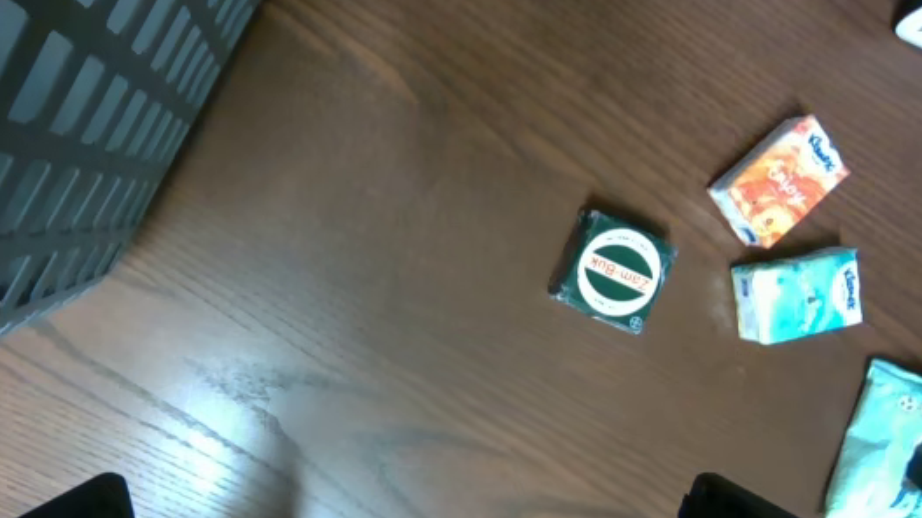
[request] Where along the depth axis is the green packet near (611, 277), counting from the camera? A rough figure will do.
[reply] ~36 cm.
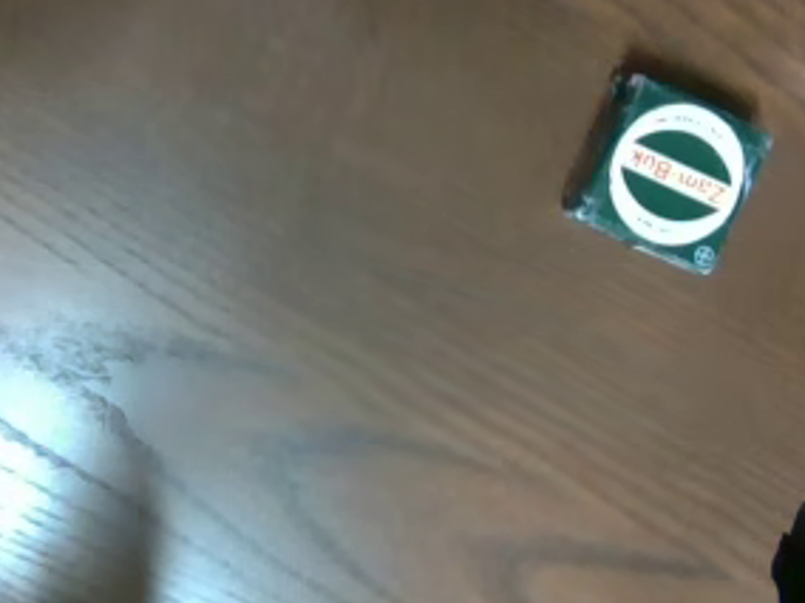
[request] Where along the depth axis is the green packet near (670, 171), counting from the camera? A rough figure will do.
[reply] ~36 cm.
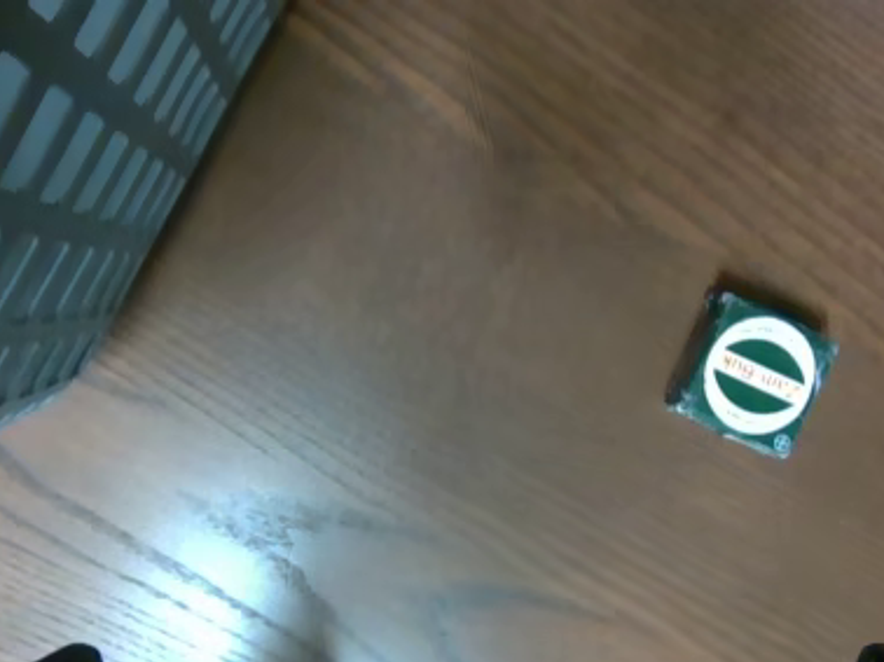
[request] Where along the depth axis is the green packet near (749, 382), counting from the camera? A rough figure will do.
[reply] ~36 cm.
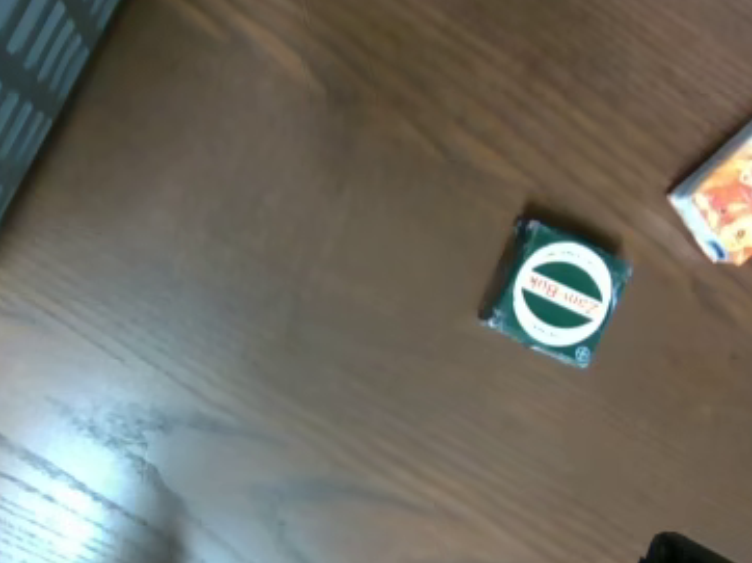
[request] Where along the depth axis is the green packet near (561, 285), counting from the camera? A rough figure will do.
[reply] ~36 cm.
